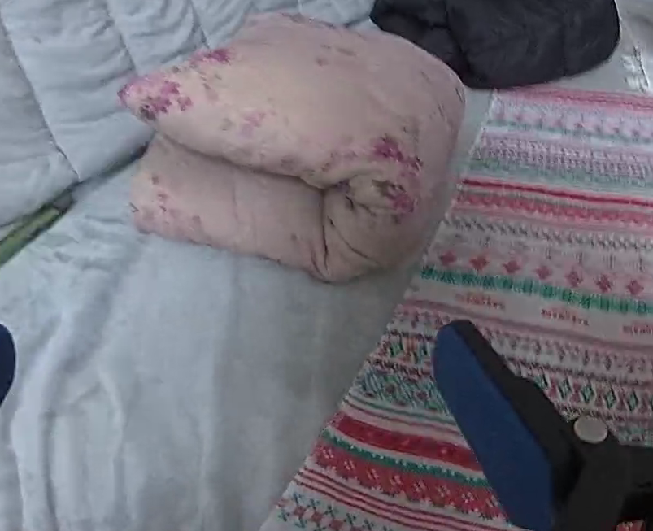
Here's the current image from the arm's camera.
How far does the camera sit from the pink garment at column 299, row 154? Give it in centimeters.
Maybe 32.5 cm.
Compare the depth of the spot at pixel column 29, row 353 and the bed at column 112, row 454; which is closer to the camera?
The bed at column 112, row 454 is closest.
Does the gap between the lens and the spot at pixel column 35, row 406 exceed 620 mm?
no
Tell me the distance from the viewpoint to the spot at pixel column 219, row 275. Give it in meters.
Roughly 0.403 m from the viewpoint.
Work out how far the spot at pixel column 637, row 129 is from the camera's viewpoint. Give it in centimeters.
The spot at pixel column 637, row 129 sits about 55.5 cm away.
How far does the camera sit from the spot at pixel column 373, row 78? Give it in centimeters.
36.2 cm, roughly.
